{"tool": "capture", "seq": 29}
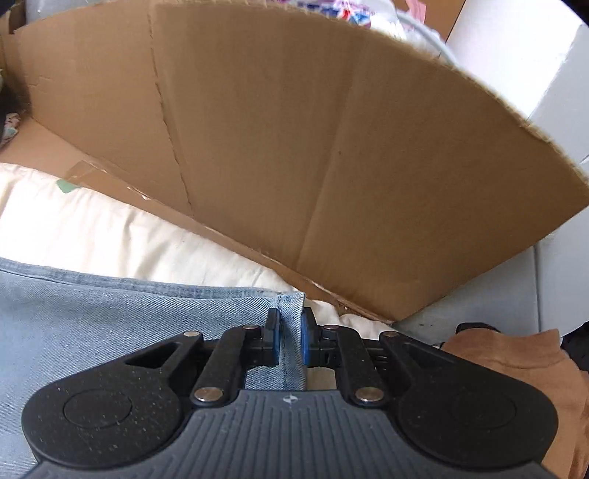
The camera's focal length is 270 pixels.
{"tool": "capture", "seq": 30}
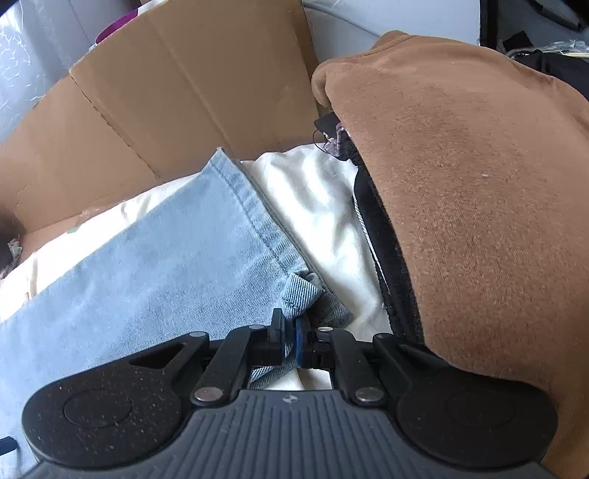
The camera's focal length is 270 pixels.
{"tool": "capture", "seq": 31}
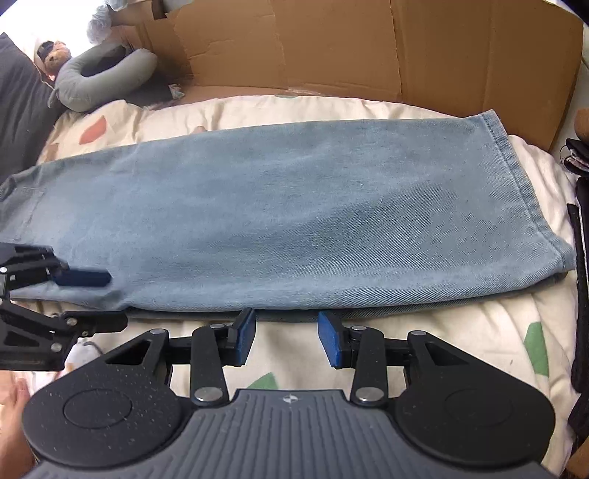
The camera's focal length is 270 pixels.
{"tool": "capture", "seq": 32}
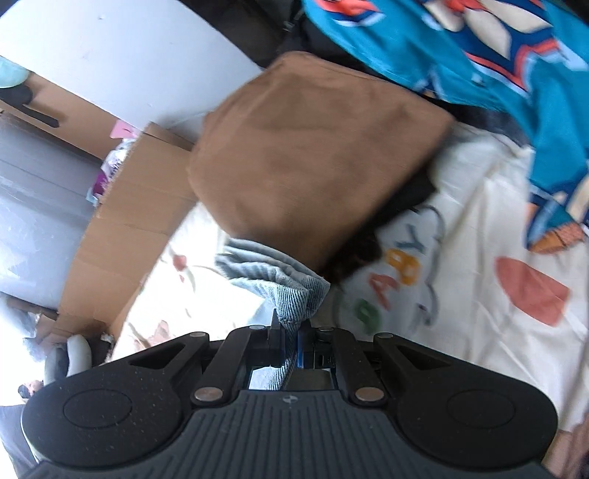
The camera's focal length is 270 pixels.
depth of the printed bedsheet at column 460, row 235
Estimated at 253 mm.
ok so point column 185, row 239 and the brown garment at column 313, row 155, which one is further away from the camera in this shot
Point column 185, row 239 is further.
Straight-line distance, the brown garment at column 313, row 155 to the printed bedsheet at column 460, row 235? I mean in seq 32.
Somewhere around 183 mm.
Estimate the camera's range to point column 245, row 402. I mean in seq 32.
Roughly 57 mm from the viewpoint.
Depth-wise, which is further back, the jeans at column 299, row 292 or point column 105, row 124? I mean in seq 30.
Point column 105, row 124 lies farther out.
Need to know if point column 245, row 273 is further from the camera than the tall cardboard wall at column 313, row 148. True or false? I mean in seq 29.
True.
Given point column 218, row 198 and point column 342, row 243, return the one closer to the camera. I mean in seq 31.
Point column 342, row 243 is nearer the lens.
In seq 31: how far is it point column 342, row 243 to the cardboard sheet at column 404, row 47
roughly 262 mm
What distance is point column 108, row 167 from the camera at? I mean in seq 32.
Estimated at 523 mm.
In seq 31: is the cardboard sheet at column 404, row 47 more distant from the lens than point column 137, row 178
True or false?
False.
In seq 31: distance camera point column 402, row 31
The depth is 232 mm.
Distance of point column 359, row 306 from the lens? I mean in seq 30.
The camera is 184 mm from point column 359, row 306.
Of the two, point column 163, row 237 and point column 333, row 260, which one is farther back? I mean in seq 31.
It's point column 163, row 237.
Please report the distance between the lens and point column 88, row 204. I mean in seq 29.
Its depth is about 232 mm.
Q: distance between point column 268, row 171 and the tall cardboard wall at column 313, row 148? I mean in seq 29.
It comes to 39 mm.
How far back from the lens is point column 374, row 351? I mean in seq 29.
Depth: 89 mm.
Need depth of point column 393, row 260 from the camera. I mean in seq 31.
220 mm, roughly.
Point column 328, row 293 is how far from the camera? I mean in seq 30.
The camera is 183 mm from point column 328, row 293.
